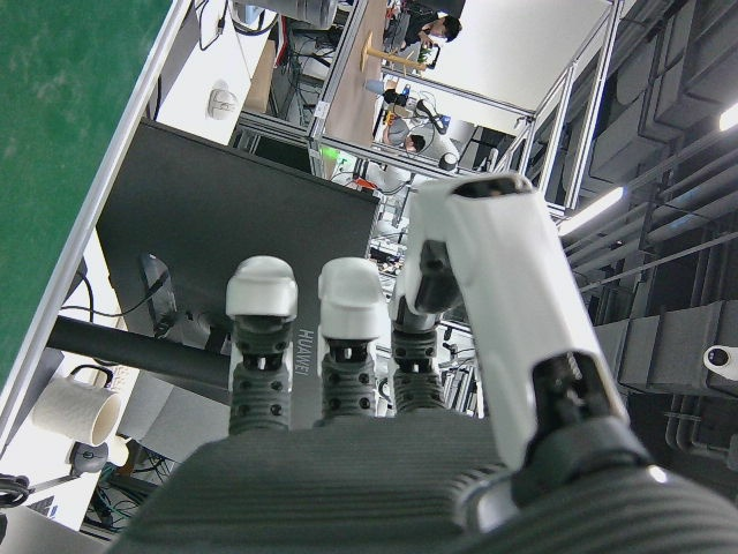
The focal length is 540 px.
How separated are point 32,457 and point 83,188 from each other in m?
0.757

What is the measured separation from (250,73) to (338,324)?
1.210 metres

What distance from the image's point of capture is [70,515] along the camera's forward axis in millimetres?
1017

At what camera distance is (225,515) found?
91 millimetres

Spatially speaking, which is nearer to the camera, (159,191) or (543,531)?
(543,531)

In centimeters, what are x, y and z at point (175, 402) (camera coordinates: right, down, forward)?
(-62.4, 38.9, 171.5)

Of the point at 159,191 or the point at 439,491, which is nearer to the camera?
the point at 439,491

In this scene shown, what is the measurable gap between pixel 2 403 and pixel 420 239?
229 millimetres

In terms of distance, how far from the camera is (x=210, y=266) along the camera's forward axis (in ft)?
1.987

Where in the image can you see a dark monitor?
(219, 277)

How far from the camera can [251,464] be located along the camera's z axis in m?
0.100

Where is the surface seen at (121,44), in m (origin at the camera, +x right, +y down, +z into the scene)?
(-0.117, -0.111, 0.251)

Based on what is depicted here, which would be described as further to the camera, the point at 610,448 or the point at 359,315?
the point at 359,315

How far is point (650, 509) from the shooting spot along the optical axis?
69mm

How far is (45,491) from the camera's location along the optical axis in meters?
0.883

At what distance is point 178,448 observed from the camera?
5.366 feet

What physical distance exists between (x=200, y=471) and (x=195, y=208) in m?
0.485

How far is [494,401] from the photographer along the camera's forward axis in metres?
0.093
